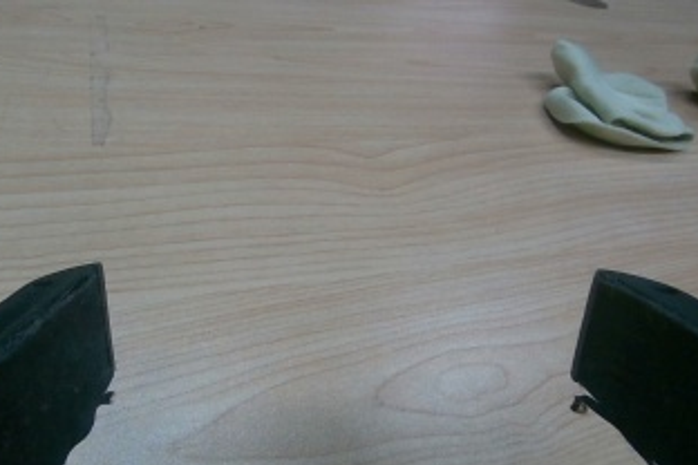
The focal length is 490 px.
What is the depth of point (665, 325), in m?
0.071
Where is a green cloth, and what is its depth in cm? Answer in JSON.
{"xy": [611, 106], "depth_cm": 27.1}
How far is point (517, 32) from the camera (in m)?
0.401
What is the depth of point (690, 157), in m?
0.276
